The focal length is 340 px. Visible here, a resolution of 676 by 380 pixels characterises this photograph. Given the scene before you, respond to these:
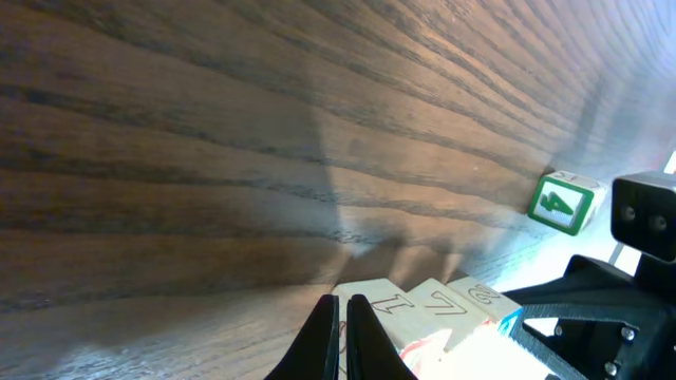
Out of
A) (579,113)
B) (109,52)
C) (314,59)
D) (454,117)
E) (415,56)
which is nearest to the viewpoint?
(109,52)

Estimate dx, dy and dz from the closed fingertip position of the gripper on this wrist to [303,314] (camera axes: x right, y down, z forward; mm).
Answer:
(-11, 5, 12)

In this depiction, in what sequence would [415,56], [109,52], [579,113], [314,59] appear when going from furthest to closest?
1. [579,113]
2. [415,56]
3. [314,59]
4. [109,52]

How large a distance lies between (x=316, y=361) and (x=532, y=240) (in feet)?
0.828

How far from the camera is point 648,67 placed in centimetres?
30.4

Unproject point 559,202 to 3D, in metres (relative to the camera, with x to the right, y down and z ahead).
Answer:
(0.131, 0.007, 0.204)

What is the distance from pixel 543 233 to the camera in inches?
10.81

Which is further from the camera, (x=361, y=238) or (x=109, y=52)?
(x=361, y=238)

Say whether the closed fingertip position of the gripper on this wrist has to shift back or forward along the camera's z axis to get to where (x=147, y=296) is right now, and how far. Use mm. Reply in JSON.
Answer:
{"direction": "back", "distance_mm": 25}

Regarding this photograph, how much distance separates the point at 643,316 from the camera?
0.167 meters

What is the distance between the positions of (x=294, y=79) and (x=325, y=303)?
0.176ft

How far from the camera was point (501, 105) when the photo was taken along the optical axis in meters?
0.143

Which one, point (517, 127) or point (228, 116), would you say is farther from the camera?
point (517, 127)

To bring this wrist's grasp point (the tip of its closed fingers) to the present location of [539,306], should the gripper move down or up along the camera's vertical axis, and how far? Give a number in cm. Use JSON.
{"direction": "down", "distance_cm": 2.7}

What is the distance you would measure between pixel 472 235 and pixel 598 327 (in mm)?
89

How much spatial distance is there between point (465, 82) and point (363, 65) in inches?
1.98

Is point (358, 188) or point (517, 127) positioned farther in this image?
point (517, 127)

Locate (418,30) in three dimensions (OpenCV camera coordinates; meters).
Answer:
(0.022, -0.044, 0.094)

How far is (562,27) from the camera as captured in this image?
6.13 inches

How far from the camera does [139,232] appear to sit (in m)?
0.064

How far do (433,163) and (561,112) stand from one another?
0.406ft

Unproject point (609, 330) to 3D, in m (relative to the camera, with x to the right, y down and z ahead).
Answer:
(0.144, 0.075, 0.181)

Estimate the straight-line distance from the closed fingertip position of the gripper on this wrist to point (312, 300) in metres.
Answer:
0.015

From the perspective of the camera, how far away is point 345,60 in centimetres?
8.2

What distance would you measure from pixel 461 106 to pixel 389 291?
7.1 cm

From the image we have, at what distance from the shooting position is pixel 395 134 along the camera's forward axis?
4.10 inches

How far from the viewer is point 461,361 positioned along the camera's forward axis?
0.135 meters
